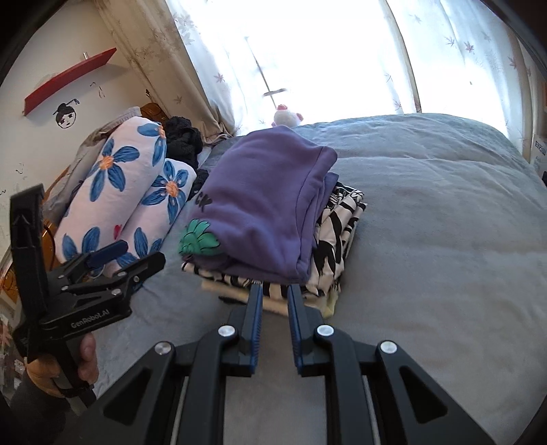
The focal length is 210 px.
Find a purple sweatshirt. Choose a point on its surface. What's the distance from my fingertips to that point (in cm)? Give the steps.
Where the fingertips would meet: pixel (276, 293), depth ≈ 12.9 cm
Purple sweatshirt: pixel (255, 212), depth ≈ 25.0 cm
Forward = object depth - fingertip depth = 25.0 - 12.9 = 12.1 cm
Right of the fingertips ≈ -2.4 cm
Down from the fingertips ≈ -6.4 cm
Straight-line distance = sqrt(forward^2 + right^2 + down^2) = sqrt(12.1^2 + (-2.4)^2 + (-6.4)^2) = 13.9 cm
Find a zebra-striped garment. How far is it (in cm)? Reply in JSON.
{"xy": [338, 218], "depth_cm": 28.5}
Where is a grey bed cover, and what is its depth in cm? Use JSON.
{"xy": [445, 274], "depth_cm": 26.7}
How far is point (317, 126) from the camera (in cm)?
77.6
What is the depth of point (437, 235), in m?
0.316
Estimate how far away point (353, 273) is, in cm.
35.4
